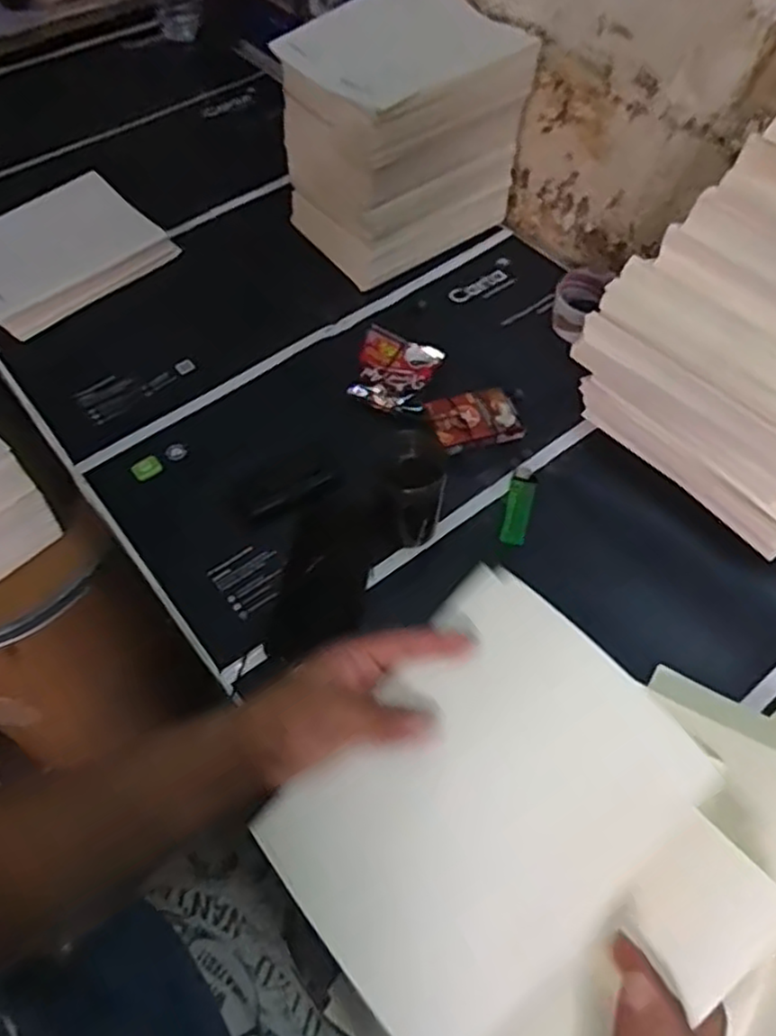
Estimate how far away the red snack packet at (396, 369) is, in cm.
77.0
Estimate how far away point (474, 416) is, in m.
0.716
